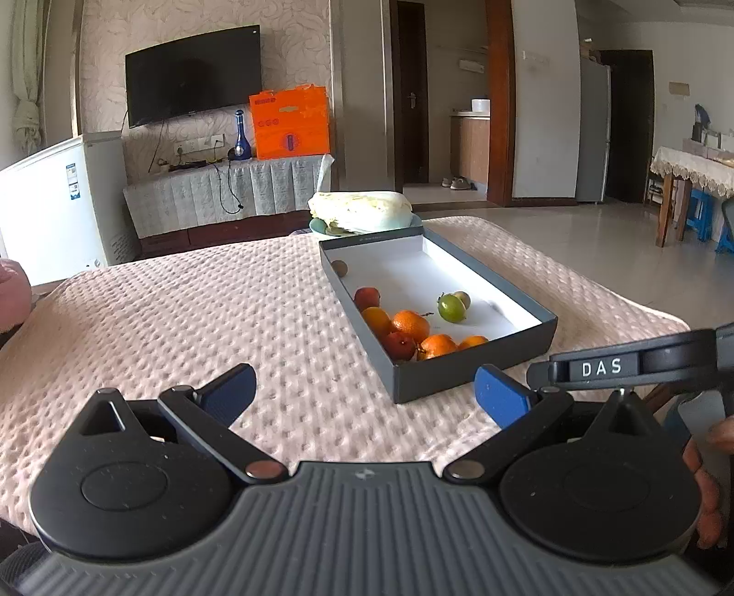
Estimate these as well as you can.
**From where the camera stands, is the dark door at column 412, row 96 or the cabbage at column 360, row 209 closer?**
cabbage

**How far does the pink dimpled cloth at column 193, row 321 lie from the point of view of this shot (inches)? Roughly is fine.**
16

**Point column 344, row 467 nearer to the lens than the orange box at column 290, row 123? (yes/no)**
Yes

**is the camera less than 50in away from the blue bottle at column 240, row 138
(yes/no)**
No

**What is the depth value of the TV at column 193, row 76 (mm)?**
1654

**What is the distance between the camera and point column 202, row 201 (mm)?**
1724

